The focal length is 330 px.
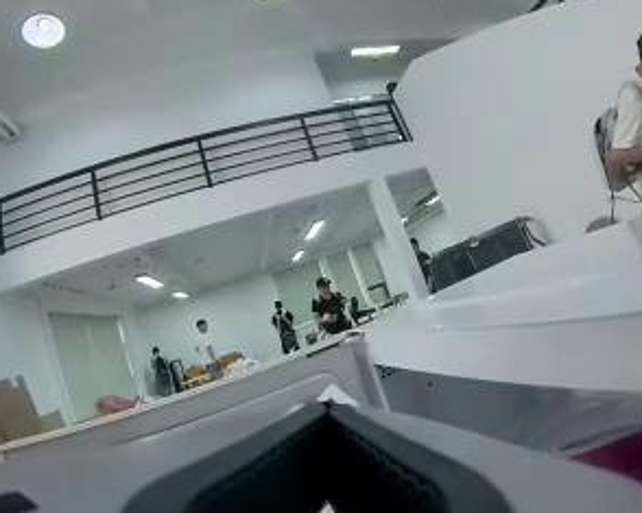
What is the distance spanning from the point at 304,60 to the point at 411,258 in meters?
3.52

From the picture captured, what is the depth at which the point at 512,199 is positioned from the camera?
10.983ft

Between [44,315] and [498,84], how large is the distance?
276.19 inches

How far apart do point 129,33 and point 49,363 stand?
206.86 inches

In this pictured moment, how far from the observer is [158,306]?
20.705 feet

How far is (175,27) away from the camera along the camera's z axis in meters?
4.39

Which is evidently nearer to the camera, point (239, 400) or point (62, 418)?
point (239, 400)

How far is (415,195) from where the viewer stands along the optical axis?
5.60 metres

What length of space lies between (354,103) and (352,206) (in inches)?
63.72

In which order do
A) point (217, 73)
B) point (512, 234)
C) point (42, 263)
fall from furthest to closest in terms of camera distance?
point (217, 73), point (42, 263), point (512, 234)

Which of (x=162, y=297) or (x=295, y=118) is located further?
(x=162, y=297)

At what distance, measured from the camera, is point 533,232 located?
3.11 m

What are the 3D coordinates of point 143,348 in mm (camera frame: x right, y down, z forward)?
(-3594, 1858, 6137)

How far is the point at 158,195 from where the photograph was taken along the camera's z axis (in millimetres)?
4105

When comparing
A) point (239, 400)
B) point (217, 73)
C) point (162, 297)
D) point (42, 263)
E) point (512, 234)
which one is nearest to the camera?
point (239, 400)

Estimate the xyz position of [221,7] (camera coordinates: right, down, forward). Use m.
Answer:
(-1.670, -4.079, 4.540)

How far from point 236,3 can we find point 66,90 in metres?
3.04

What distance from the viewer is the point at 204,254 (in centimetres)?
519.2

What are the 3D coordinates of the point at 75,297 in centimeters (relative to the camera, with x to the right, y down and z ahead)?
(-432.5, 74.7, 507.3)

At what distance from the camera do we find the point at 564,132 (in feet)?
8.24

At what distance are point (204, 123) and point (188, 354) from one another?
4.43 m

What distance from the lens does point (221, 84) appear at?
447.3 centimetres

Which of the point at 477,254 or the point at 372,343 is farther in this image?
the point at 477,254
